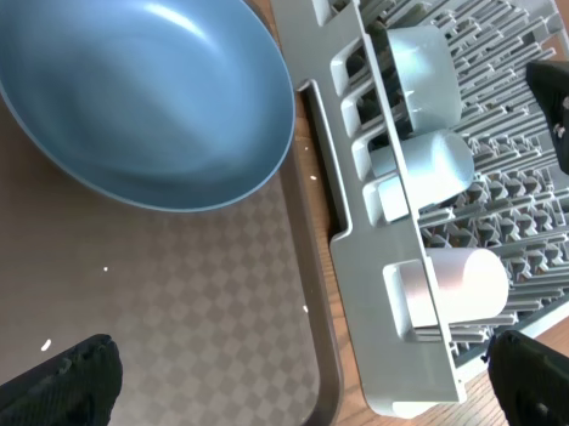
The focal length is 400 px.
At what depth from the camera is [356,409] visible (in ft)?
1.153

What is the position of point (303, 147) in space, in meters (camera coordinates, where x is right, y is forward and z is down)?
(0.019, 0.385, -0.064)

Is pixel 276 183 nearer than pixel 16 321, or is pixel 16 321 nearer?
pixel 16 321

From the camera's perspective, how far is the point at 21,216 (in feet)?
0.824

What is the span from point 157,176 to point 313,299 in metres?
0.163

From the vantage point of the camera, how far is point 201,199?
27.8cm

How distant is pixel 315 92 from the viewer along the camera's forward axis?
14.48 inches

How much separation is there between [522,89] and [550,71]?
409 millimetres

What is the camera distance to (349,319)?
36.4cm

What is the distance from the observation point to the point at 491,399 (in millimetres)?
448

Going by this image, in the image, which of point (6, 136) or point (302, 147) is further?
point (302, 147)

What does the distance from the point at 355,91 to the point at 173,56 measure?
0.511 ft

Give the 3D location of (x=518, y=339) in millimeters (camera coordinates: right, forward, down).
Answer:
(51, 84, 28)

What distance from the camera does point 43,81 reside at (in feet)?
0.879

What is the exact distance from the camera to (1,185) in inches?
9.85

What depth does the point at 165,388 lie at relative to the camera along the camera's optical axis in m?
0.270

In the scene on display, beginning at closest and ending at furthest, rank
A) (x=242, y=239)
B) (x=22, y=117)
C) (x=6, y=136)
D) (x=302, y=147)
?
1. (x=22, y=117)
2. (x=6, y=136)
3. (x=242, y=239)
4. (x=302, y=147)

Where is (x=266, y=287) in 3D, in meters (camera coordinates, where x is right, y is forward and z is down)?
(-0.014, 0.328, 0.061)

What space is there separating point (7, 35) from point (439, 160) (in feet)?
1.018

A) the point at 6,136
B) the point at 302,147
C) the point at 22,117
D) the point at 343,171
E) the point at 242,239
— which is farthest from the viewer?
the point at 302,147

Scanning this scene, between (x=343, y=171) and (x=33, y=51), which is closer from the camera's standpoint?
(x=33, y=51)

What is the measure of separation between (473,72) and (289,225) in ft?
1.175

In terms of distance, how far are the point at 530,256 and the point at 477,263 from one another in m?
0.248
